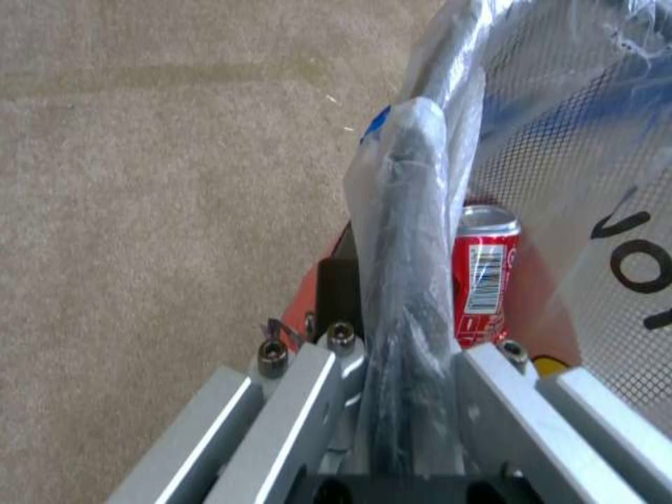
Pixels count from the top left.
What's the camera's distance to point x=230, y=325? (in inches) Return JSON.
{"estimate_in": 16}

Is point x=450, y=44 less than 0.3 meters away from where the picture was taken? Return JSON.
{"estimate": true}

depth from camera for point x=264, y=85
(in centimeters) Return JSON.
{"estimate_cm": 61}

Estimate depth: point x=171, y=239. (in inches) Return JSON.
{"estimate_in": 18}

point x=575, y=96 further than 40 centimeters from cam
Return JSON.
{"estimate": false}

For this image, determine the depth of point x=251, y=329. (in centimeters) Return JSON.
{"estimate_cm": 42}

